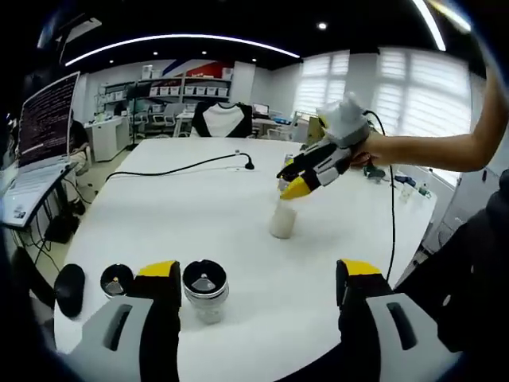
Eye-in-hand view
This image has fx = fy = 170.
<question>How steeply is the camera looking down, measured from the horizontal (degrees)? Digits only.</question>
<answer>28</answer>
